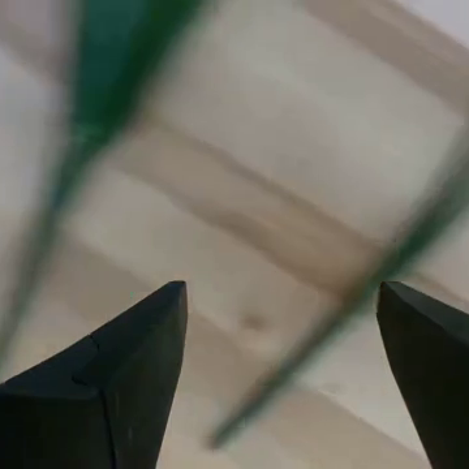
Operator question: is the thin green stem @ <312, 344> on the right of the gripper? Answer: Yes.
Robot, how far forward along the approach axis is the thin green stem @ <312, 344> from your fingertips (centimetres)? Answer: 4.1 centimetres.
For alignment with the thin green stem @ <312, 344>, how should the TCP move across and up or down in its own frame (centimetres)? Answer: 1.2 centimetres right, 4.2 centimetres down.
